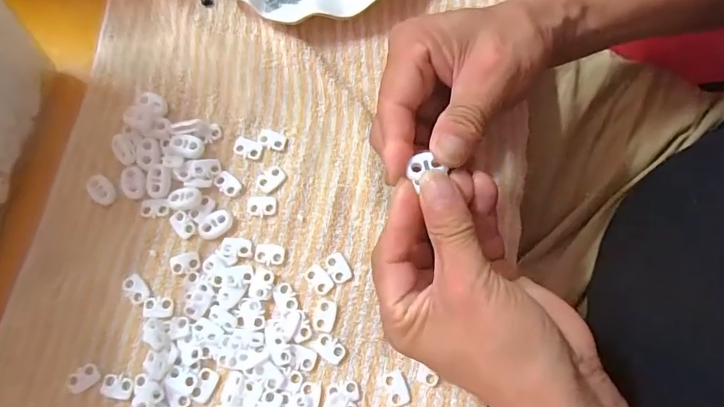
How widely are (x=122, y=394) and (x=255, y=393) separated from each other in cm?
7.9

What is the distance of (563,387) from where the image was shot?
200mm

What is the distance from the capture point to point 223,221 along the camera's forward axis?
30.0 cm

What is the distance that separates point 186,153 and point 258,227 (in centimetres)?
6.8

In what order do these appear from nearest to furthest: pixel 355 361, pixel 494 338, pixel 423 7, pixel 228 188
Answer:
pixel 494 338 < pixel 355 361 < pixel 228 188 < pixel 423 7

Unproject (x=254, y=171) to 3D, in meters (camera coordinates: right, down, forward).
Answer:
(-0.072, -0.022, 0.314)

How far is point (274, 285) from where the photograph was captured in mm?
291

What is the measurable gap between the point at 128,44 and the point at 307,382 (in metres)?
0.27

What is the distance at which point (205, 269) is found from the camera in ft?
0.96

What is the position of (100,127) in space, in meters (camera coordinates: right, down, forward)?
(-0.177, -0.051, 0.320)

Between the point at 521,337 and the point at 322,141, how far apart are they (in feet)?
0.59

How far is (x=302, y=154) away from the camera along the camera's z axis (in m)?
0.32

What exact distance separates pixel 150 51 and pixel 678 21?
0.35 meters

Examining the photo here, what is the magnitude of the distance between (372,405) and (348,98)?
196 mm

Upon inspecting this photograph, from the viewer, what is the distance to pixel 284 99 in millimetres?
330

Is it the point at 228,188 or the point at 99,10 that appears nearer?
the point at 228,188

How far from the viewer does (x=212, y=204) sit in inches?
12.10

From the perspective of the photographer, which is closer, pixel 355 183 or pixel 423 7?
pixel 355 183

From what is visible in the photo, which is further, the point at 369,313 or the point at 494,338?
the point at 369,313

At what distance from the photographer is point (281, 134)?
0.32m

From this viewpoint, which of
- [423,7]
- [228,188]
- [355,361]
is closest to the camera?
[355,361]

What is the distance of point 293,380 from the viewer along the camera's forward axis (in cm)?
27.5

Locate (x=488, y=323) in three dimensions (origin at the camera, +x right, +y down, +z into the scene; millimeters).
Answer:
(56, 53, 208)
